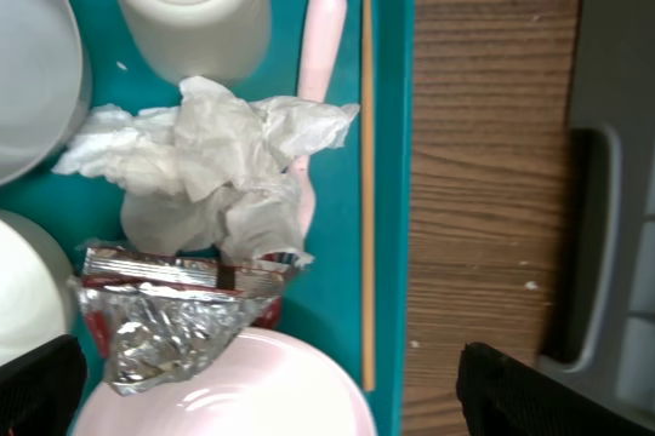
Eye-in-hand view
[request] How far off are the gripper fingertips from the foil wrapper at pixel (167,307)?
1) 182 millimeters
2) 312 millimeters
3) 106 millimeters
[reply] 3) 106 millimeters
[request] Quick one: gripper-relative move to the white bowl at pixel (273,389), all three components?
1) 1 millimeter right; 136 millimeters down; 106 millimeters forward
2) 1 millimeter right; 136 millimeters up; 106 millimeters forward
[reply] 1) 1 millimeter right; 136 millimeters down; 106 millimeters forward
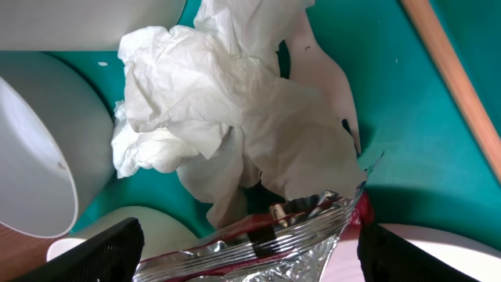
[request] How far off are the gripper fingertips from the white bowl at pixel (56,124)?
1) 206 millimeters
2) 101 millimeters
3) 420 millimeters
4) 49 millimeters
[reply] 2) 101 millimeters
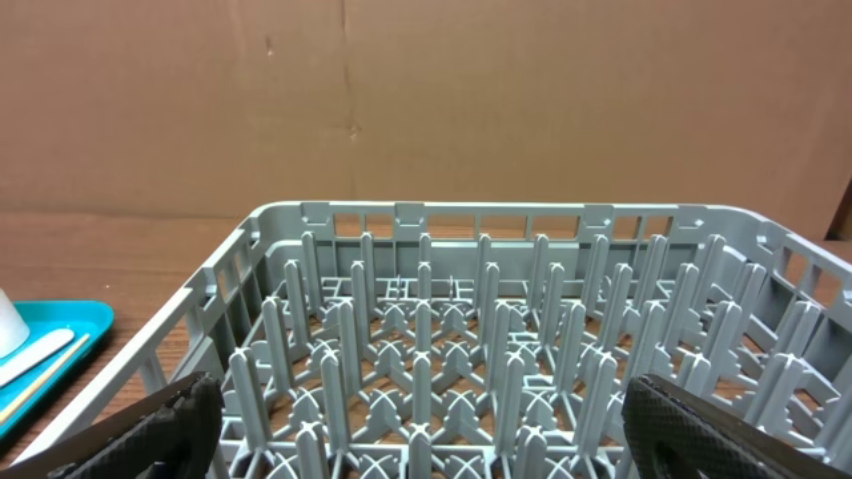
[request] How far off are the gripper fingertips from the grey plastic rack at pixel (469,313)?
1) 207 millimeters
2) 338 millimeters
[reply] 2) 338 millimeters
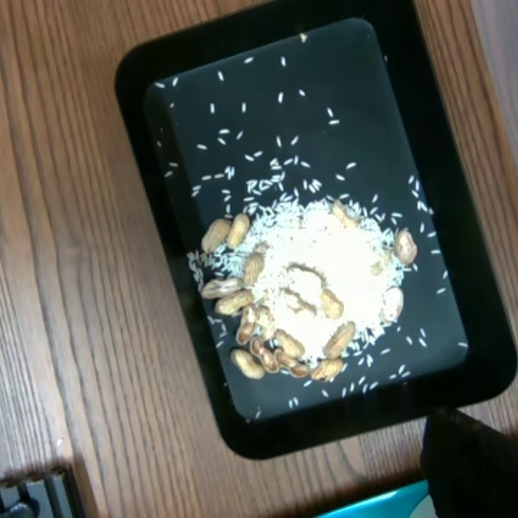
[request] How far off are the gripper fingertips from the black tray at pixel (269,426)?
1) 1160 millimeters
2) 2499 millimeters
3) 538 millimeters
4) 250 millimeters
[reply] 4) 250 millimeters
